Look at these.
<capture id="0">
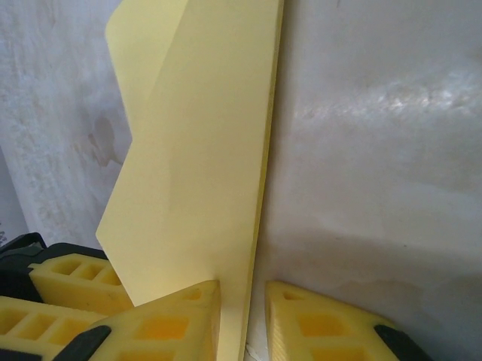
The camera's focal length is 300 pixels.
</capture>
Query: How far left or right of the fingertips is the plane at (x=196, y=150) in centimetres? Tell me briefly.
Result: Close to 1.4 cm left.
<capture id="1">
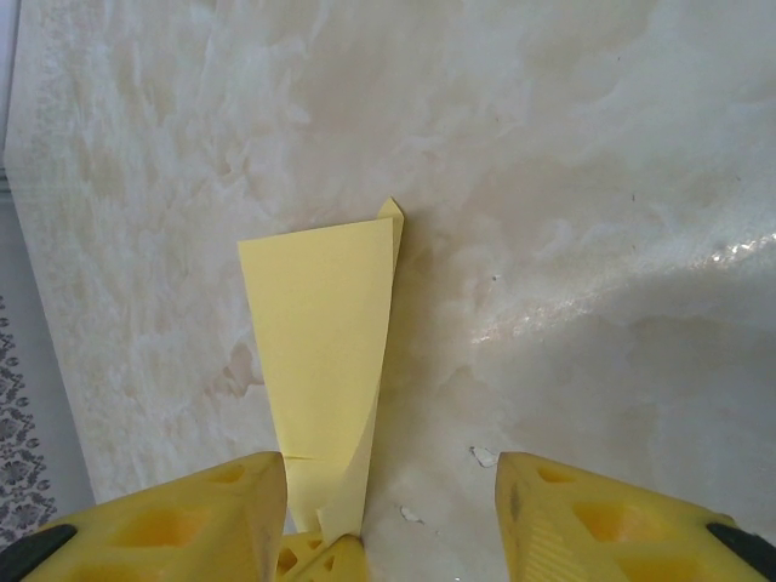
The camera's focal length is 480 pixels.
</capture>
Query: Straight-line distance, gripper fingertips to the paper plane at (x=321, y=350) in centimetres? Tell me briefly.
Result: Roughly 10.6 cm.
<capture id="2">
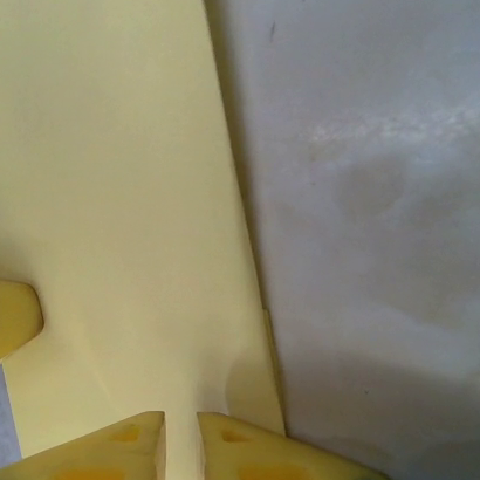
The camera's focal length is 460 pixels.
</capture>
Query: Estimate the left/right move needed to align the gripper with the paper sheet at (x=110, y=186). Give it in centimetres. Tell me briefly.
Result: Probably 1.5 cm left.
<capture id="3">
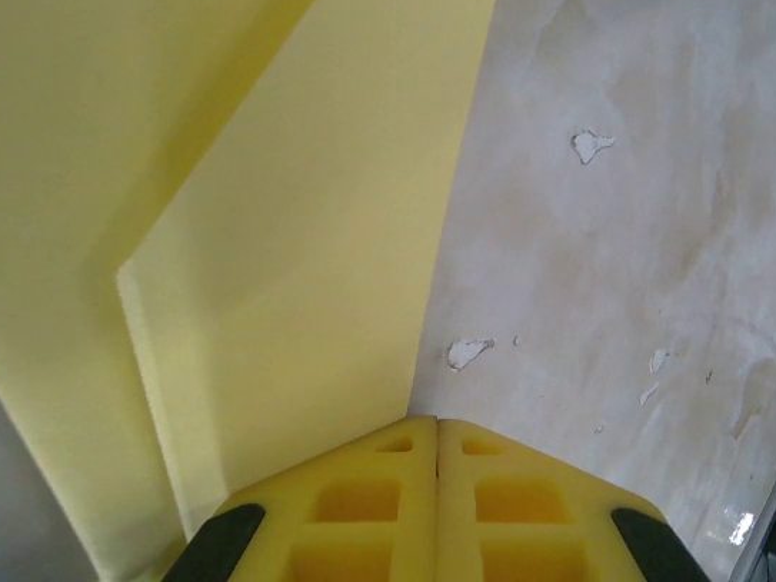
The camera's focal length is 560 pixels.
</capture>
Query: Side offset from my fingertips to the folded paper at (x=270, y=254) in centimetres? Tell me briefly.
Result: Best guess: 2.0 cm left.
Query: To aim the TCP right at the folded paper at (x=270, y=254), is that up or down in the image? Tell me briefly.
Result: Looks like up.
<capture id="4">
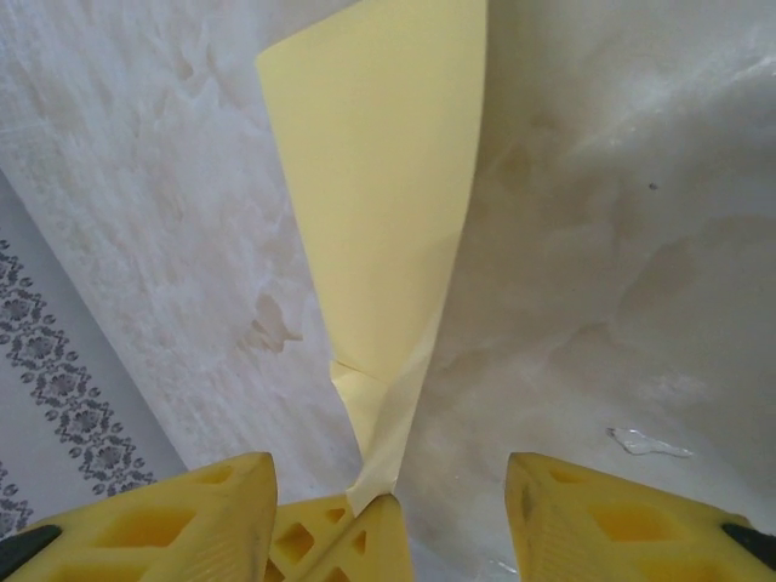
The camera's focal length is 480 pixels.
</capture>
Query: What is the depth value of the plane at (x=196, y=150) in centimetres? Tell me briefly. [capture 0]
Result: Its depth is about 8.9 cm.
